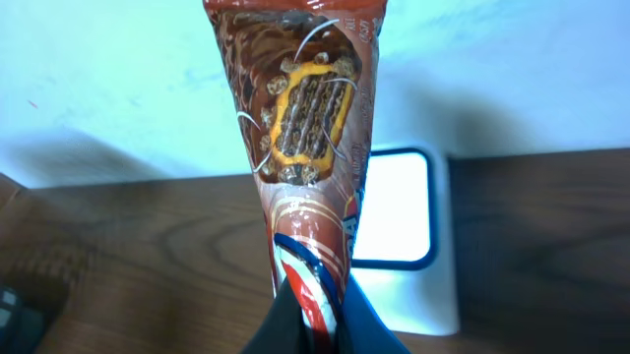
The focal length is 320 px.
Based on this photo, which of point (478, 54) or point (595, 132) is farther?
point (595, 132)

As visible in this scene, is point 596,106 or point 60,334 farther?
point 60,334

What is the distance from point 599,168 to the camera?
260 millimetres

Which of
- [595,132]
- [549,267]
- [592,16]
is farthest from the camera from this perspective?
[595,132]

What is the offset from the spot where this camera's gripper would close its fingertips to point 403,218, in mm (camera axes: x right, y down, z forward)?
(60, -6, 115)

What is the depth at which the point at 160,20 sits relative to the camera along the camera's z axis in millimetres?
287

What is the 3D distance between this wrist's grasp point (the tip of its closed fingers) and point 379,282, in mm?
125

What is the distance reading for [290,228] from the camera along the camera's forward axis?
0.078m

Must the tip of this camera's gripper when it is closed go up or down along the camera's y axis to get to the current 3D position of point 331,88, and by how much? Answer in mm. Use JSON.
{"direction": "up", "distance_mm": 57}

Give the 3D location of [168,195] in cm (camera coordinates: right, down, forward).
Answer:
(-20.9, 2.9, 46.5)

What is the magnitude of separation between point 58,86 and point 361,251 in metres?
0.422

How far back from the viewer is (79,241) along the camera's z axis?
0.477m

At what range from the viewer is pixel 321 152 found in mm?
80

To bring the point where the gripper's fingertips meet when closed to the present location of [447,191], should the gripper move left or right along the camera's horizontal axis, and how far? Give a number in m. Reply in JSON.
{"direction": "right", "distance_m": 0.091}

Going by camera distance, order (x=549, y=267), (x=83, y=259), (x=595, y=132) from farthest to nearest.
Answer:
1. (x=83, y=259)
2. (x=595, y=132)
3. (x=549, y=267)

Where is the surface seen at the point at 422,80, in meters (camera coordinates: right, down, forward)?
(0.091, -0.078, 0.261)

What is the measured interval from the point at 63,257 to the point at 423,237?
1.695 ft

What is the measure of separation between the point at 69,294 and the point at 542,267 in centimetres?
52.0

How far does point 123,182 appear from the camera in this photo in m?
0.541

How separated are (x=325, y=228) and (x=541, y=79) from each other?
0.248m

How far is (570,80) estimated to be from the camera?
23.4cm

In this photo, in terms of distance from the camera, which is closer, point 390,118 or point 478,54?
point 478,54

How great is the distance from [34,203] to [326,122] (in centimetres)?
77.5

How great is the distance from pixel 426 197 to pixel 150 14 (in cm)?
28.3

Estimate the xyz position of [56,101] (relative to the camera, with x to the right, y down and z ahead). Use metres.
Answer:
(-0.339, -0.098, 0.419)

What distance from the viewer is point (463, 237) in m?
0.266

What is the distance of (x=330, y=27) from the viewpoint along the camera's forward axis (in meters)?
0.082
